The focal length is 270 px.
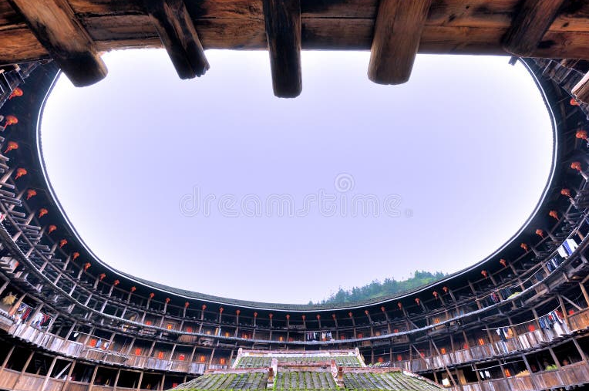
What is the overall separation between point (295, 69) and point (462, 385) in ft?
91.5

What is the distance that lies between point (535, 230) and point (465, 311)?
9775mm

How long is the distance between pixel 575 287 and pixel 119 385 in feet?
118

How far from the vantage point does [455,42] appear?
2051 millimetres

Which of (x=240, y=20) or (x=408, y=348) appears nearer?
(x=240, y=20)

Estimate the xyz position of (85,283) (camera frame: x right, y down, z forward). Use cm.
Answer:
(-1793, 754, 2367)

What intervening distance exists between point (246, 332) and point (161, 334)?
930 cm

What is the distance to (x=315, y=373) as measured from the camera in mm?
9646

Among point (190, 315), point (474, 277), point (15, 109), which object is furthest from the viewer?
point (190, 315)

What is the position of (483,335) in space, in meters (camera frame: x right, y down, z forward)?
(16.40, 12.08, 23.68)

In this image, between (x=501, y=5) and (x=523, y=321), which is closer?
(x=501, y=5)

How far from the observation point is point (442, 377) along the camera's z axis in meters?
24.1

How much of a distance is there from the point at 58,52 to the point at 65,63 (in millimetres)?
87

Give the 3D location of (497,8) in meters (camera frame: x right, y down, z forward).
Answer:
(1.39, -1.27, 1.86)

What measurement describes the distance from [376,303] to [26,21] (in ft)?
111

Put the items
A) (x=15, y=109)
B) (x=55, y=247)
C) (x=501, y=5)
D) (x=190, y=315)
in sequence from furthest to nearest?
(x=190, y=315), (x=55, y=247), (x=15, y=109), (x=501, y=5)

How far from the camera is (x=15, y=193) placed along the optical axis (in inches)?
710

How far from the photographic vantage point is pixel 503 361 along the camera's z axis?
20650 millimetres

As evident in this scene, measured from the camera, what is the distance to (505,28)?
194 centimetres

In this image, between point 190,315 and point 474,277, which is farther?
point 190,315

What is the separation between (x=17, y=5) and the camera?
1.74m

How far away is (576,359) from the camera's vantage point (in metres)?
17.6

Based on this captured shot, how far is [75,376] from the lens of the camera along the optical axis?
2159cm
